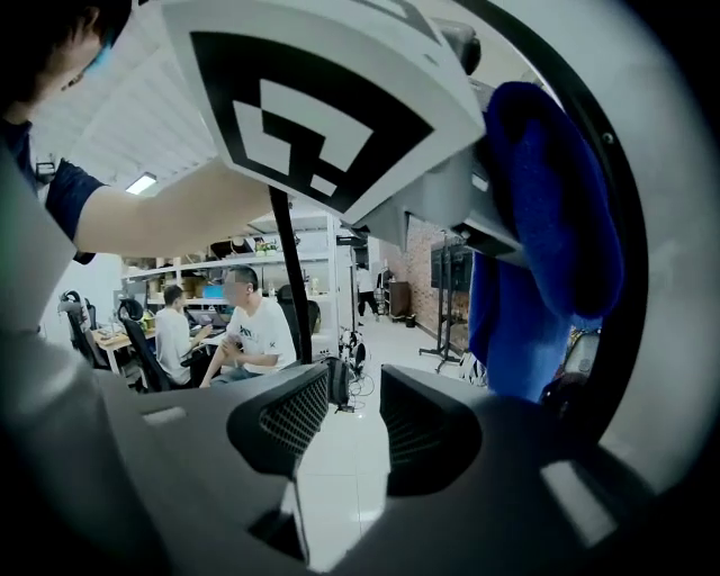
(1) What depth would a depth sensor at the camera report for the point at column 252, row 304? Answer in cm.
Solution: Approximately 100.7 centimeters.
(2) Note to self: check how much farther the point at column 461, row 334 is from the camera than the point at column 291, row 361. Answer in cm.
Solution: Depth difference is 78.1 centimeters.
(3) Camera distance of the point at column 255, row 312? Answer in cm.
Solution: Estimated at 102.3 centimeters.
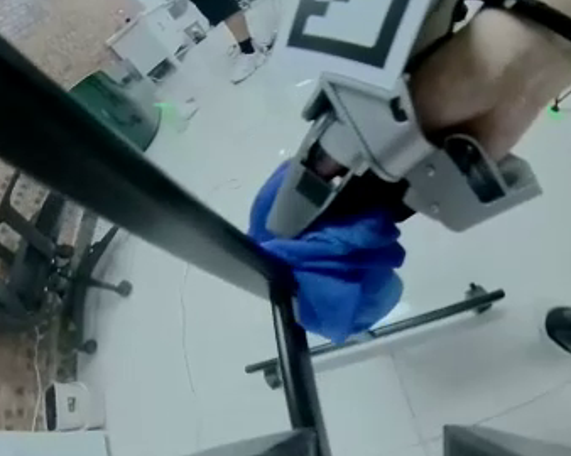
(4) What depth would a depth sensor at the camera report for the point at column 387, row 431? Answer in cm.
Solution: Approximately 35.3 centimeters.
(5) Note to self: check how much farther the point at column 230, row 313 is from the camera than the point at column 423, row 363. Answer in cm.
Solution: Depth difference is 30.2 centimeters.
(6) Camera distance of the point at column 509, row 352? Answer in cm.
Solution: Estimated at 31.7 centimeters.
